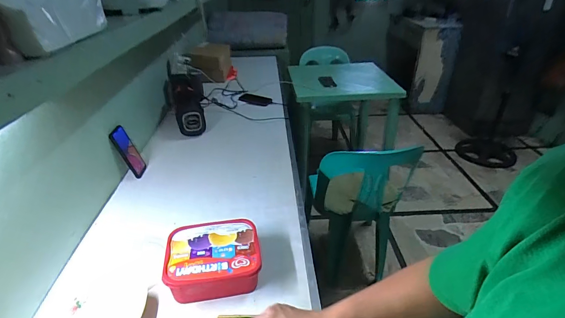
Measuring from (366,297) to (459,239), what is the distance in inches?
61.08

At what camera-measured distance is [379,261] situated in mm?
1431

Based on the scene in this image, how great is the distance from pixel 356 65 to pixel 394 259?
3.954 ft

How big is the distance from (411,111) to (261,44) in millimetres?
1335

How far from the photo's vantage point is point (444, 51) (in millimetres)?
2487

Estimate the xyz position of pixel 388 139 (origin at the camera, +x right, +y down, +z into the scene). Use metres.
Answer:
(0.558, -0.101, 1.710)

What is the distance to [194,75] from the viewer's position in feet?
5.63

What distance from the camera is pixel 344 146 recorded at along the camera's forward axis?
2597mm

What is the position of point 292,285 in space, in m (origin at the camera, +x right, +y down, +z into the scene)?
(0.022, 0.277, 0.706)

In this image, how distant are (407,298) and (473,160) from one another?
2164 millimetres

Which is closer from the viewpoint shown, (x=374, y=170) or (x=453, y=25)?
(x=374, y=170)

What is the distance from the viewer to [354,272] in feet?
5.41

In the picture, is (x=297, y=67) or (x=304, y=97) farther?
(x=297, y=67)

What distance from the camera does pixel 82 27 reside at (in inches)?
20.35

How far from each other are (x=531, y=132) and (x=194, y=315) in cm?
266.3

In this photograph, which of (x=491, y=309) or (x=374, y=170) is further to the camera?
(x=374, y=170)

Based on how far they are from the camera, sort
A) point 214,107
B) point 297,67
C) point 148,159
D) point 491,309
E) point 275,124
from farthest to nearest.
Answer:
point 297,67, point 214,107, point 275,124, point 148,159, point 491,309

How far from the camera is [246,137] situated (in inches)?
50.23

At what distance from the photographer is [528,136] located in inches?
92.75

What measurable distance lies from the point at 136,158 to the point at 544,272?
3.558ft

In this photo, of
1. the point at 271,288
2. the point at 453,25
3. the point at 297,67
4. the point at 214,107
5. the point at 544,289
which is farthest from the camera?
the point at 453,25

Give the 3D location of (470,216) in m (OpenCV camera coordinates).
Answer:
(1.035, 0.316, 1.786)

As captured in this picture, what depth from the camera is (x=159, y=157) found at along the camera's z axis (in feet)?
3.71
